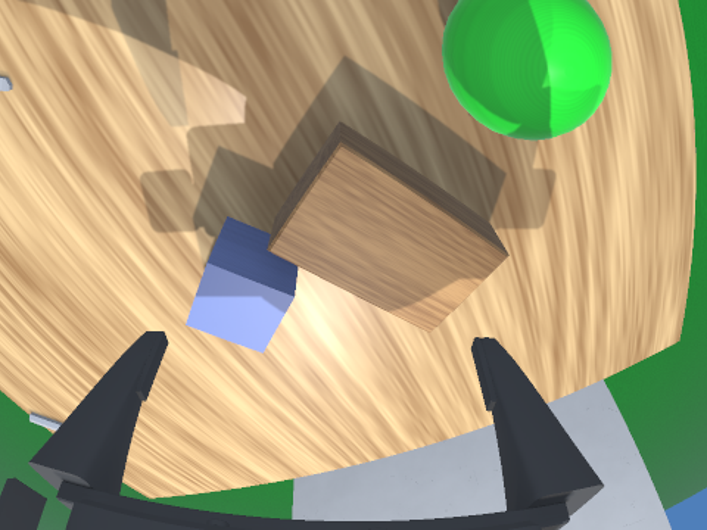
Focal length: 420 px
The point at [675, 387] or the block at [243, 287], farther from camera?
point at [675, 387]
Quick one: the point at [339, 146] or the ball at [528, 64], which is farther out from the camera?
point at [339, 146]
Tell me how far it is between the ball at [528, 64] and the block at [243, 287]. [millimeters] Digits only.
124
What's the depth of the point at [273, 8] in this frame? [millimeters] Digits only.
129
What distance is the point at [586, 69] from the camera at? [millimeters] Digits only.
93
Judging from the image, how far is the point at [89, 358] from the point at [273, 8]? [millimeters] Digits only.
236
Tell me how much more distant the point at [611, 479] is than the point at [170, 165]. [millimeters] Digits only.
271
